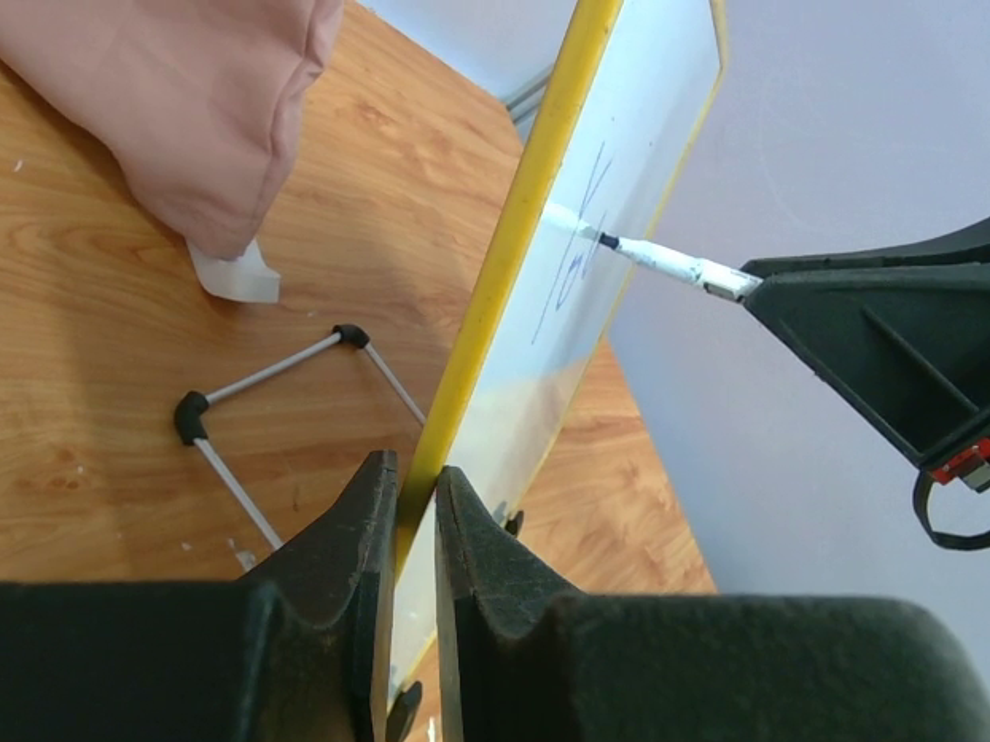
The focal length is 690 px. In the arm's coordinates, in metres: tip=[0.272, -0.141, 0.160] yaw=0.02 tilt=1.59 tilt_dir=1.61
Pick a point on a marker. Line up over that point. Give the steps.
Marker: pixel (713, 277)
Going straight down, the gripper lands at: (416, 474)
Error right in the picture ≈ 0.076 m
Error up in the picture ≈ 0.088 m
Picture right, in the arm's axes = (cos(yaw), sin(yaw)) = (cos(0.02), sin(0.02)) = (1.000, 0.020)
Picture up, in the arm's axes = (-sin(yaw), cos(yaw)) = (-0.020, 1.000)
Move = error right × picture right + error up × picture up = 0.076 × (1.000, 0.020) + 0.088 × (-0.020, 1.000) = (0.074, 0.090) m
Goal = tip + move = (0.272, -0.141) + (0.074, 0.090) = (0.346, -0.051) m
Distance to move = √(0.074² + 0.090²) = 0.117 m
Lined up before the move (within 0.02 m)? 0.117 ≥ 0.02, so no
